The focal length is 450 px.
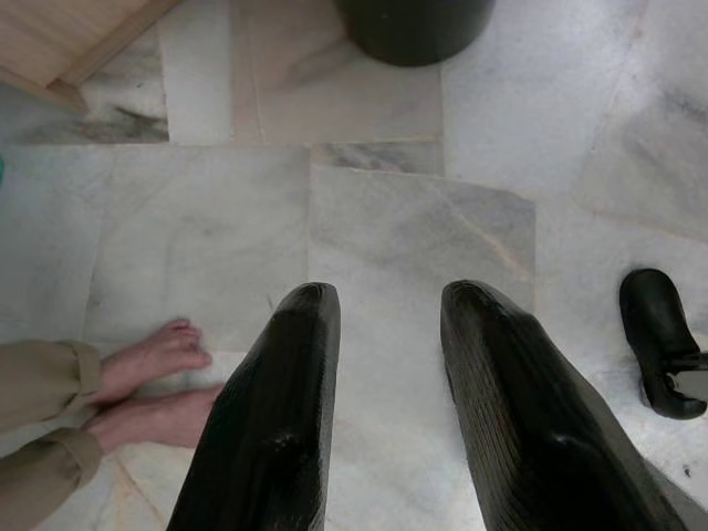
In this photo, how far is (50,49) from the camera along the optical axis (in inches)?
24.65

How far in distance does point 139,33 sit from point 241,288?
45.1 cm

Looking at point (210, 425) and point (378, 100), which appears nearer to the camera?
point (210, 425)

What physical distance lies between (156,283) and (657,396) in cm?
75.6

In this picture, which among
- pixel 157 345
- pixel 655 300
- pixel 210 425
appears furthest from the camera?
pixel 157 345

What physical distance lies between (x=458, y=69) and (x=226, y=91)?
0.365 metres

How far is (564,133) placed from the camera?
63.5 centimetres

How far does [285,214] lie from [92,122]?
15.22 inches

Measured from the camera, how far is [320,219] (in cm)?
68.1

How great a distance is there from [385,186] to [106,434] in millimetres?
545

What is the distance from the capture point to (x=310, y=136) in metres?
0.688

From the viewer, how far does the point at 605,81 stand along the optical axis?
2.068 ft

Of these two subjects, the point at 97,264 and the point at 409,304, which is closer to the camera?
the point at 409,304

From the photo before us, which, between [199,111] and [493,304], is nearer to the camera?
[493,304]

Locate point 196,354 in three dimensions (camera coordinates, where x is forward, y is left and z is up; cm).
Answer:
(68.6, 24.8, -14.2)

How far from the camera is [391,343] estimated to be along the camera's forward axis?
65.7 cm

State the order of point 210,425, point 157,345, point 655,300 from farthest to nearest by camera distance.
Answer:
point 157,345
point 655,300
point 210,425

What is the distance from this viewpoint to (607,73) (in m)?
0.630

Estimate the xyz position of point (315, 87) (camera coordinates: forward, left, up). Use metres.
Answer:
(0.689, 0.064, 0.270)

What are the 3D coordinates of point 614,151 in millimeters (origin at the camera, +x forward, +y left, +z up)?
(627, -363, 157)

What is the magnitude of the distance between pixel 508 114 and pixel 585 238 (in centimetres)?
20.9

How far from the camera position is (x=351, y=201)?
674mm

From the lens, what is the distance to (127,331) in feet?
2.417
